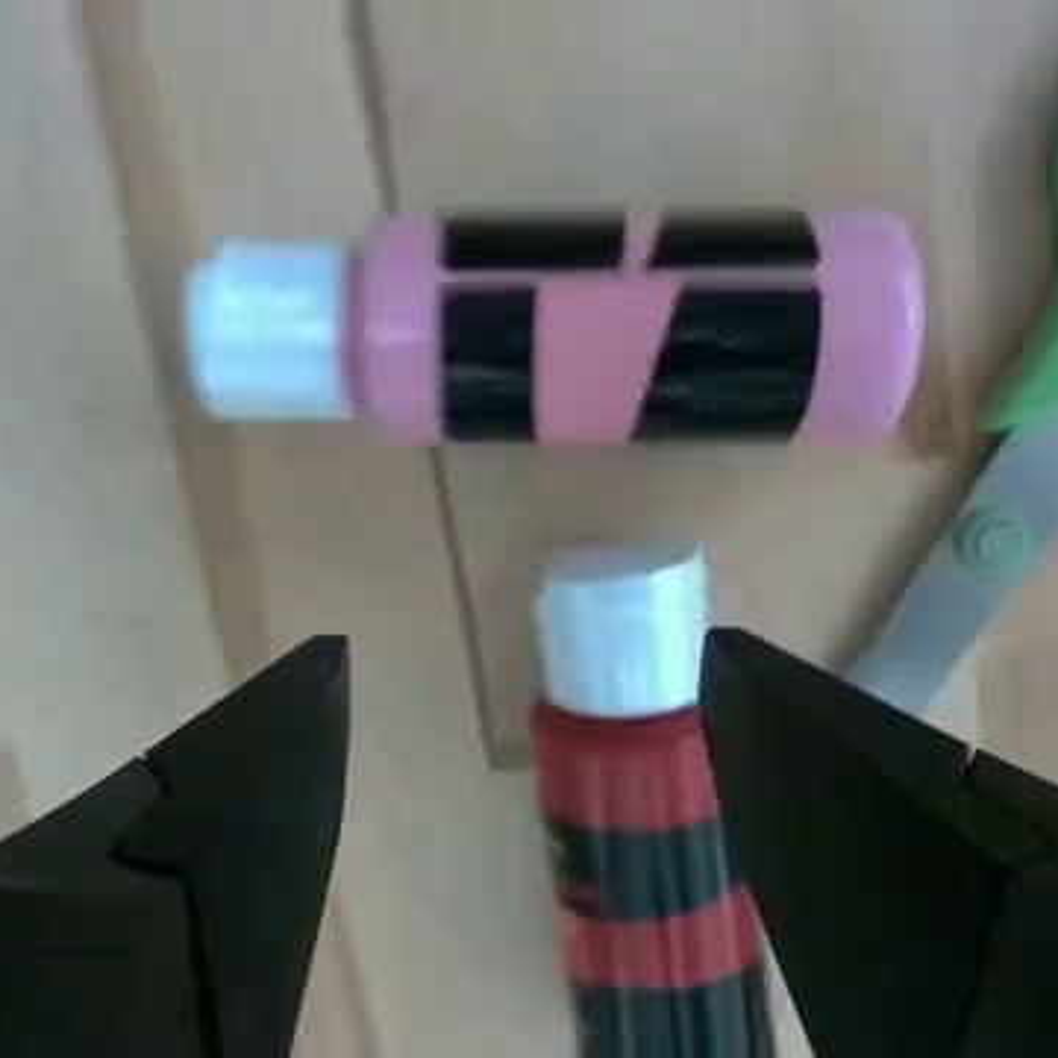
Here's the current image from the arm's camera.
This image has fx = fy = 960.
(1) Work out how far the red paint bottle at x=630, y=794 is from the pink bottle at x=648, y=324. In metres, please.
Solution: 0.069 m
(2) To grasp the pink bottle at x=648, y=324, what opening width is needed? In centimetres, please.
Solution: 3.1 cm
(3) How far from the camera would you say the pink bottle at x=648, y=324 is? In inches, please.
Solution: 5.0 in
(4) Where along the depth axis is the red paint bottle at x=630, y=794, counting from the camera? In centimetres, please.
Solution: 14.3 cm
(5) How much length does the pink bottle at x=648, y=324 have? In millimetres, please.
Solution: 100 mm
